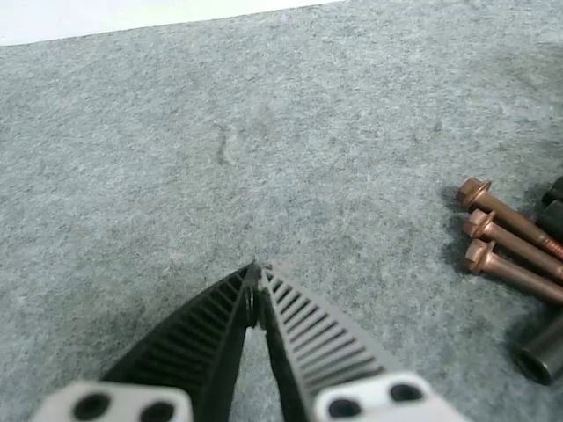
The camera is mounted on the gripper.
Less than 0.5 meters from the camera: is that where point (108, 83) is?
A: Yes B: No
A: Yes
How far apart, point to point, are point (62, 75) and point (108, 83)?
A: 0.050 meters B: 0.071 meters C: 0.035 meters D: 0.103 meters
A: 0.050 meters
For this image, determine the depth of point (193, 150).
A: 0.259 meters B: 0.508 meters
A: 0.259 meters
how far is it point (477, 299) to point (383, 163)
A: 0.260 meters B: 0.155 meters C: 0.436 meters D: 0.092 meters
D: 0.092 meters
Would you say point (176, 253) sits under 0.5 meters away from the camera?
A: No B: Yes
B: Yes
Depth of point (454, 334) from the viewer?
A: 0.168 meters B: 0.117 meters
A: 0.168 meters
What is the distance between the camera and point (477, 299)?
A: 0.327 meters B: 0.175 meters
B: 0.175 meters
